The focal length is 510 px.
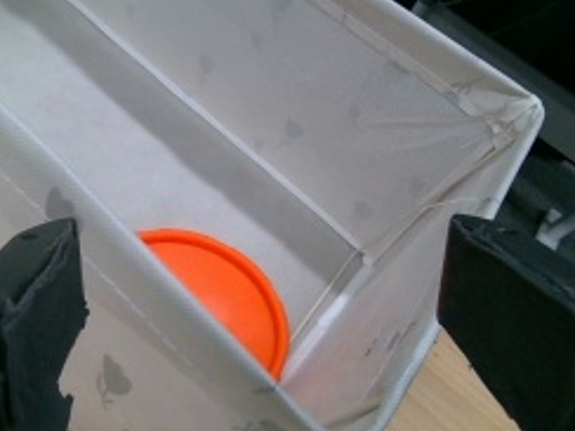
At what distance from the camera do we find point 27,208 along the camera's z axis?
174 millimetres

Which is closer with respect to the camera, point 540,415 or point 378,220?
point 540,415

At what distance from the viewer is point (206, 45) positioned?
1.481ft

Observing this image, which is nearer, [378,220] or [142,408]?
[142,408]

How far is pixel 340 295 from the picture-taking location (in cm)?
42.9

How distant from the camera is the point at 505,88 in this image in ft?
1.13

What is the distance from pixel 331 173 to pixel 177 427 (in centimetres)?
28.8

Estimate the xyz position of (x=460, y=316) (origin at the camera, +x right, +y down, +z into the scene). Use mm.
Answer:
(30, 18, 95)

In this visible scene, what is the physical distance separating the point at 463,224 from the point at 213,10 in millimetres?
389

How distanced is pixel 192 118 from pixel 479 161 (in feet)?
0.83

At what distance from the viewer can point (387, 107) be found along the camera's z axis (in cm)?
39.4

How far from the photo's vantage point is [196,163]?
1.471 feet

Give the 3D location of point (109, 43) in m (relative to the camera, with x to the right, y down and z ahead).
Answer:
(-0.178, -0.172, 0.491)

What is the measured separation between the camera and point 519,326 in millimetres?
81

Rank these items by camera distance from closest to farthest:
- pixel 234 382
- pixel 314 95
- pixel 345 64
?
pixel 234 382
pixel 345 64
pixel 314 95

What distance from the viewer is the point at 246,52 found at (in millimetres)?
434

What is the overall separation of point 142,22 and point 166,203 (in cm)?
19.1

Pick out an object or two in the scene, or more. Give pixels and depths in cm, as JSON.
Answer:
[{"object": "orange disc", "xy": [222, 290], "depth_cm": 37.9}]
